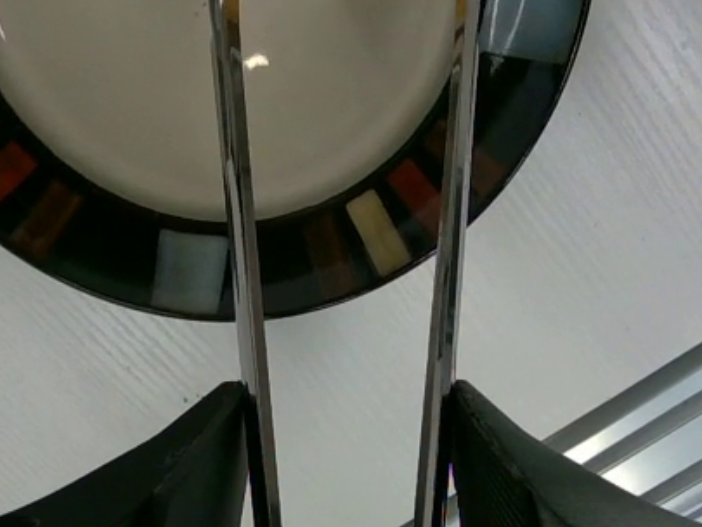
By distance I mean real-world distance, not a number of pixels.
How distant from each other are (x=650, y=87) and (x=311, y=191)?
4.76 inches

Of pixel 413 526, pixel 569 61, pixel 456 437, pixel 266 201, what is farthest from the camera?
pixel 413 526

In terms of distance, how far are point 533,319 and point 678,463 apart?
0.312 ft

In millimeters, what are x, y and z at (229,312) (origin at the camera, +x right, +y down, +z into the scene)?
(-42, 17, 231)

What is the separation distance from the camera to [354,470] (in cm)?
28.1

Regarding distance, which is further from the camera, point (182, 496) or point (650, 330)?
point (650, 330)

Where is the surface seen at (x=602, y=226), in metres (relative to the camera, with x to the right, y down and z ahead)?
(0.092, -0.013, 0.250)

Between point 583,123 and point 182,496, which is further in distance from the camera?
point 583,123

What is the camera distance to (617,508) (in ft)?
0.258

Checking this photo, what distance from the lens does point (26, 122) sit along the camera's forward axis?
22.2 cm

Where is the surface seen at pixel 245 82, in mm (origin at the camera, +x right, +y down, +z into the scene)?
(-34, -58, 223)

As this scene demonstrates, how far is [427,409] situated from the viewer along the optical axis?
0.889 ft

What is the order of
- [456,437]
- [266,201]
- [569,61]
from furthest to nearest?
[266,201] → [569,61] → [456,437]

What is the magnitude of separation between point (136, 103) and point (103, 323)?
0.087 m

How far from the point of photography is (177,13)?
21.7 cm

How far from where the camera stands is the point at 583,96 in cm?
23.6

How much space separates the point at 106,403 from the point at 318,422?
86mm

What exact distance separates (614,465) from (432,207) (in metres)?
0.145

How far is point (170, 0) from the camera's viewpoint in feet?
0.710

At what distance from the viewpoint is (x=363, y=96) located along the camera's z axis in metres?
0.224

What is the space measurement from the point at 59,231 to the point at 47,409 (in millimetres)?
89

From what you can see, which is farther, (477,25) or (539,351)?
(539,351)

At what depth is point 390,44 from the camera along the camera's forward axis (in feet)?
0.719
